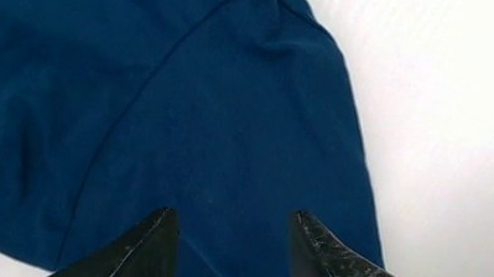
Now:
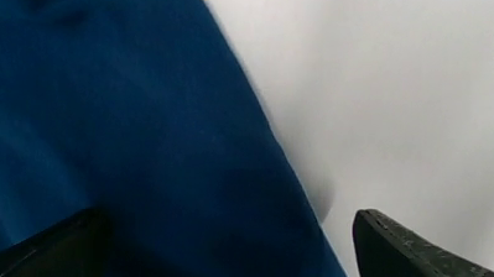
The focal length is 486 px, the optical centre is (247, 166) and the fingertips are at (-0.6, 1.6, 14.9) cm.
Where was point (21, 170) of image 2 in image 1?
[200, 142]
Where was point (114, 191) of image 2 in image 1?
[255, 169]
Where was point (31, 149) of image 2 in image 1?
[215, 127]
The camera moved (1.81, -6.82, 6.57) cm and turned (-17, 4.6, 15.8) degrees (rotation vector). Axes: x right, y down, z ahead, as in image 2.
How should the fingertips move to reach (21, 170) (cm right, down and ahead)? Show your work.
In image 1: (200, 142)
Lens distortion: small
With the camera's turn undone = (200, 142) rotated by (17, -4.6, -15.8) degrees = (131, 12)
Disparity in y = 12 − 170 = -158 px
Pixels from centre = 12 − 166 = -154 px
Depth = (focal length × move down − pixels from centre × move ahead) ÷ disparity = (486 × (-6.82) − (-154) × 6.57) ÷ (-158) = (-3314.52 − (-1011.78)) ÷ (-158) = -2302.74 ÷ (-158) = 14.6 cm
Right of the camera = (x − centre x) × depth ÷ focal length = (21 − 247) × 14.6 ÷ 486 = -6.8 cm
Down from the camera = (y − centre y) × depth ÷ focal length = (170 − 166) × 14.6 ÷ 486 = 0.1 cm
Offset = (right, down, depth) − fingertips = (-6.8, 0.1, 14.6) − (-0.6, 1.6, 14.9) = (-6.2, -1.5, -0.3) cm
Between the fingers? no
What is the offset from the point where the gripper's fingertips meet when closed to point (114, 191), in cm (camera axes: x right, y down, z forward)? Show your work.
In image 1: (255, 169)
Lens distortion: small
With the camera's turn undone = (255, 169) rotated by (17, -4.6, -15.8) degrees = (196, 25)
Disparity in y = 25 − 191 = -166 px
Pixels from centre = 25 − 166 = -141 px
Depth = (focal length × move down − pixels from centre × move ahead) ÷ disparity = (486 × (-6.82) − (-141) × 6.57) ÷ (-166) = (-3314.52 − (-926.37)) ÷ (-166) = -2388.15 ÷ (-166) = 14.4 cm
Right of the camera = (x − centre x) × depth ÷ focal length = (114 − 247) × 14.4 ÷ 486 = -3.9 cm
Down from the camera = (y − centre y) × depth ÷ focal length = (191 − 166) × 14.4 ÷ 486 = 0.7 cm
Offset = (right, down, depth) − fingertips = (-3.9, 0.7, 14.4) − (-0.6, 1.6, 14.9) = (-3.3, -0.9, -0.5) cm
Between the fingers? maybe
